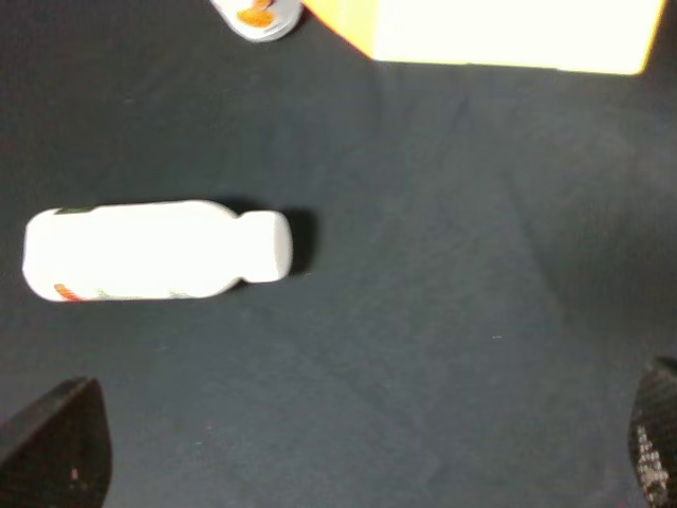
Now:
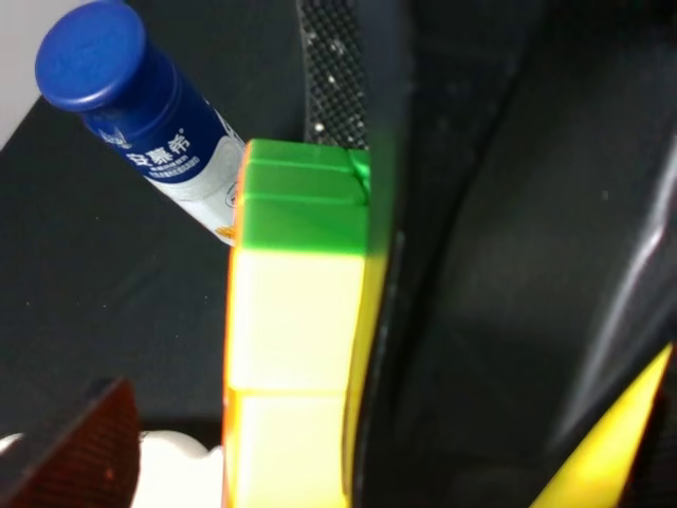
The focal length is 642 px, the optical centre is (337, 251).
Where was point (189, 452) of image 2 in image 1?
[224, 218]
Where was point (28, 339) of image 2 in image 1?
[59, 135]
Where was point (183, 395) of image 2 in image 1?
[212, 181]
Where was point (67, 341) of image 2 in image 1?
[98, 136]
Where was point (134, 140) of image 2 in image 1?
out of view
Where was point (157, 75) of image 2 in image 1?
out of view
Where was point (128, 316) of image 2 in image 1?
[156, 112]
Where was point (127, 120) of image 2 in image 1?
out of view
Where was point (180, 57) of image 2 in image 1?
out of view
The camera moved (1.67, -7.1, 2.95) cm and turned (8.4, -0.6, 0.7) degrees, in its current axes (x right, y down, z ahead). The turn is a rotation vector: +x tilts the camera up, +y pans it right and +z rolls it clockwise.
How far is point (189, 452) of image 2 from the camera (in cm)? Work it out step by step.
Match in image 1: (224, 218)
Lens distortion: small
Without the rotation = (224, 218) rotated by (-8.4, 0.6, -0.7) degrees = (231, 314)
Parallax in y = 314 - 452 = -138 px
Pixels from centre = 314 - 251 = 63 px
Depth = (focal length × move down - pixels from centre × move ahead) / parallax = (642 × (-7.1) - 63 × 2.95) / (-138) = (-4558.2 - 185.85) / (-138) = -4744.05 / (-138) = 34.4 cm
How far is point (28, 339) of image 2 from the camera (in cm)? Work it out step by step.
Match in image 1: (59, 135)
Lens distortion: small
Without the rotation = (59, 135) rotated by (-8.4, 0.6, -0.7) degrees = (70, 234)
Parallax in y = 234 - 339 = -105 px
Pixels from centre = 234 - 251 = -17 px
Depth = (focal length × move down - pixels from centre × move ahead) / parallax = (642 × (-7.1) - (-17) × 2.95) / (-105) = (-4558.2 - (-50.15)) / (-105) = -4508.05 / (-105) = 42.9 cm
